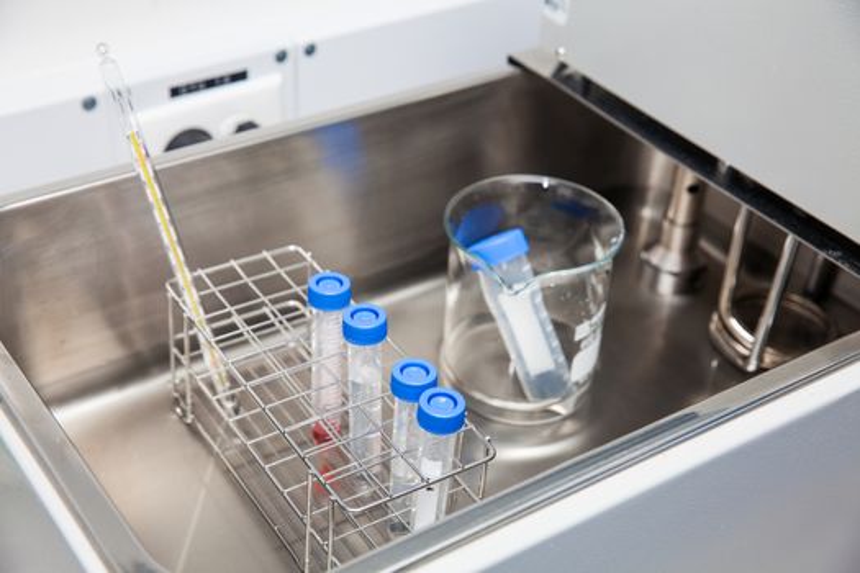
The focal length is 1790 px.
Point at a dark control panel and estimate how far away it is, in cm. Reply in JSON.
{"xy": [208, 84], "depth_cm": 124.5}
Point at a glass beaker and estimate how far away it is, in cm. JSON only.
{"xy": [526, 293], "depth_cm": 108.1}
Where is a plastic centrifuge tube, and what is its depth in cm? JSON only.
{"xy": [521, 315], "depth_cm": 108.6}
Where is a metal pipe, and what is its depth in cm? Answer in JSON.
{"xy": [772, 302], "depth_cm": 109.9}
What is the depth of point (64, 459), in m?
0.879
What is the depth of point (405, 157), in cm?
115.4
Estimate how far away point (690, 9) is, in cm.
103.7
